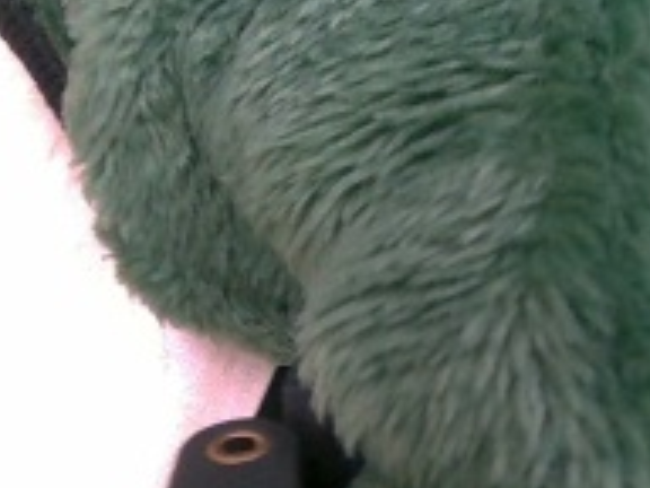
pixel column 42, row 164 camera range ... 0.130 meters
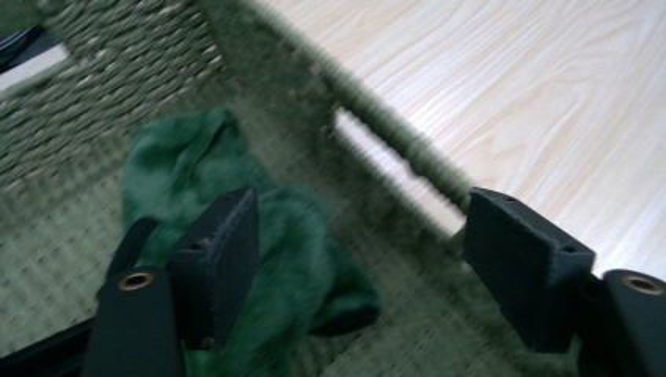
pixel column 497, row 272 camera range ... 0.087 meters
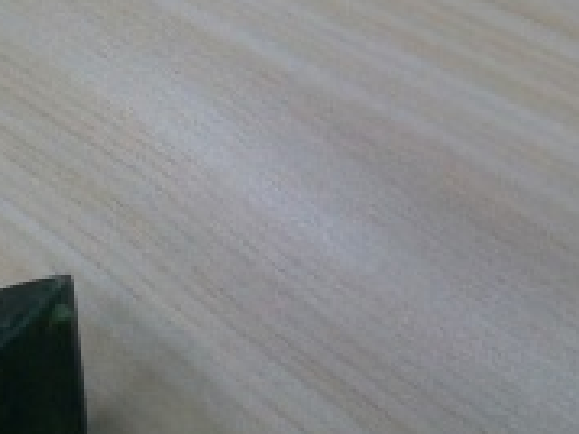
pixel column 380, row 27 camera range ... 0.133 meters
